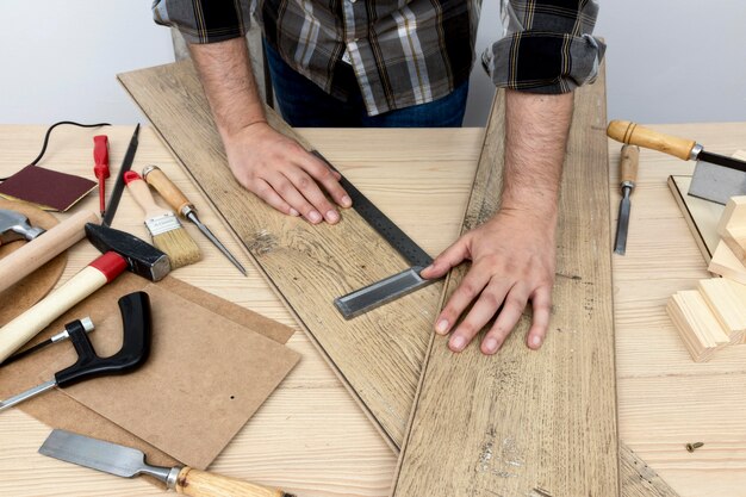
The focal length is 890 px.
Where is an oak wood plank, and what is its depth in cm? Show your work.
Location: (518, 383)
Opposite edges: (493, 494), (601, 79)
Size in pixels = sqrt((601 - 493)^2 + (494 - 79)^2) = 429 px
Actual size ≈ 49.1 cm
Distance from the camera = focal length * actual size / size in pixels = 890 * 49.1 / 429 = 101.9 cm
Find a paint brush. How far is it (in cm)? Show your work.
Location: (162, 224)
Opposite edges: (126, 172), (190, 263)
Size in pixels = sqrt((190 - 126)^2 + (263 - 172)^2) = 111 px
Actual size ≈ 15.6 cm
Distance from the camera = focal length * actual size / size in pixels = 890 * 15.6 / 111 = 125.1 cm
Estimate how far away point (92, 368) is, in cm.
104.0
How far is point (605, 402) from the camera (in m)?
1.011
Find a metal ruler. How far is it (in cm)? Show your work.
Location: (395, 241)
Opposite edges: (316, 150), (390, 300)
Size in pixels = sqrt((390 - 316)^2 + (300 - 150)^2) = 167 px
Actual size ≈ 22.1 cm
Distance from the camera = focal length * actual size / size in pixels = 890 * 22.1 / 167 = 117.8 cm
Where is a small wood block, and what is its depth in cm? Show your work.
Location: (696, 324)
Opposite edges: (677, 292), (712, 353)
Size in pixels = sqrt((712 - 677)^2 + (353 - 292)^2) = 70 px
Actual size ≈ 8.7 cm
Distance from the camera = focal length * actual size / size in pixels = 890 * 8.7 / 70 = 110.6 cm
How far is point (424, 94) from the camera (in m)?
1.523
